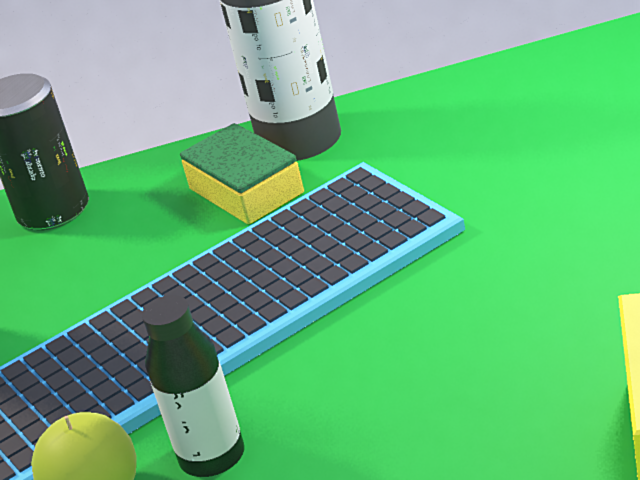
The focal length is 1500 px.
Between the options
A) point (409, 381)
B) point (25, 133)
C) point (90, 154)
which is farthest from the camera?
point (90, 154)

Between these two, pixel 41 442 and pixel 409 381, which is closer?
pixel 41 442

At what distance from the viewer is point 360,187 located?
3.981ft

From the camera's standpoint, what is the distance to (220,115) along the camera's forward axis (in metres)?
2.659

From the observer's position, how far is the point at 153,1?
310.8cm

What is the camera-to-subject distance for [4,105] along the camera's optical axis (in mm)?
1223

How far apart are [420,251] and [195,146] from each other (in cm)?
24.3

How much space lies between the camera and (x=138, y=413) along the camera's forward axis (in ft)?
3.421

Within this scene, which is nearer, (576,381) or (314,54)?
(576,381)

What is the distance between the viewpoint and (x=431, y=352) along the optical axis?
3.458 ft

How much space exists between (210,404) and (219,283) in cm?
19.4

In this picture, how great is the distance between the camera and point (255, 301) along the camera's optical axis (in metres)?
1.115

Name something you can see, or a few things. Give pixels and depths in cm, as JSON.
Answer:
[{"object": "can", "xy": [37, 155], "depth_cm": 124.2}, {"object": "keyboard", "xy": [226, 302], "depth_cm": 112.1}]

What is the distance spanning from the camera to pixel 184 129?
264.4 cm

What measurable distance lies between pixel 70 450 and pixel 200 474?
9.2 centimetres

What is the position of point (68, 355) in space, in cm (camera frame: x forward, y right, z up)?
(110.6, -18.6, -8.5)

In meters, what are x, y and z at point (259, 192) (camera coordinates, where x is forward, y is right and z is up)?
(1.223, -0.049, 0.039)

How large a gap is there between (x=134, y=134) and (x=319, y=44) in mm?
1438
